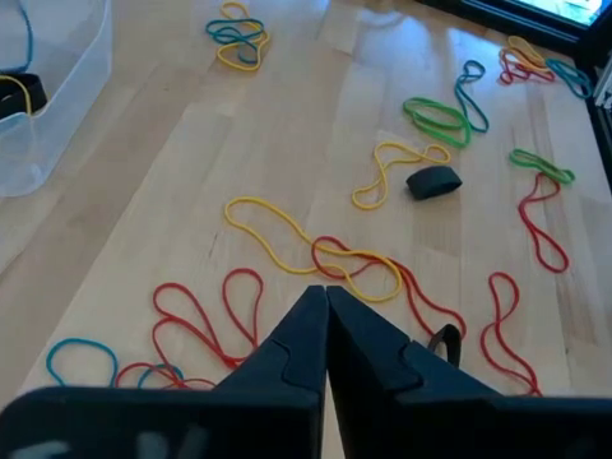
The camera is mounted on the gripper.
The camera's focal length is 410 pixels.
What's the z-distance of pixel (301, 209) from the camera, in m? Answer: 0.357 m
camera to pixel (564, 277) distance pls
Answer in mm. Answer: 397 mm
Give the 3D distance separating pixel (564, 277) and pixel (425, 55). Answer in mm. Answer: 320 mm
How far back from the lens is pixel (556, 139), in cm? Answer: 51.9 cm
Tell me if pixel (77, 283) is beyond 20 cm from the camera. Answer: Yes
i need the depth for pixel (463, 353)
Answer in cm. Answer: 32.4 cm
